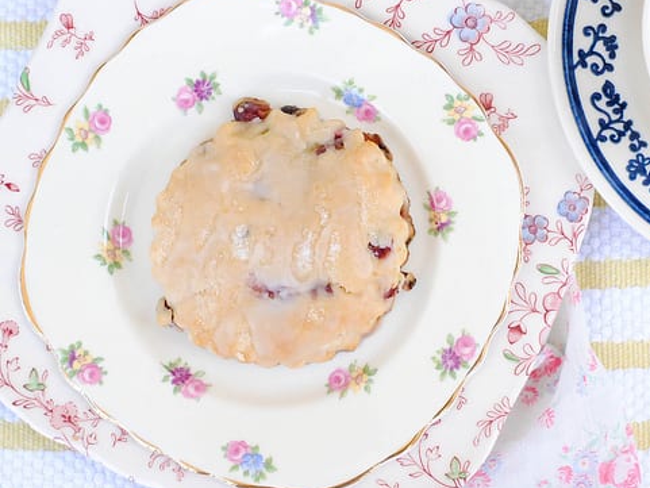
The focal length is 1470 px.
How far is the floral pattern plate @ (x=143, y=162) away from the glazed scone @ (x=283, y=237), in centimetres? About 6.1 centimetres
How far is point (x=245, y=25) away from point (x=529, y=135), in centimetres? About 9.9 centimetres
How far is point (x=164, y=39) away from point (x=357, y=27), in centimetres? About 6.2 centimetres
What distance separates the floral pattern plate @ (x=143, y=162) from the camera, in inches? About 19.2 inches
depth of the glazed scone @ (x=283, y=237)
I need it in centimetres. About 46.0 centimetres
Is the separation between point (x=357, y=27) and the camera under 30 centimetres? No
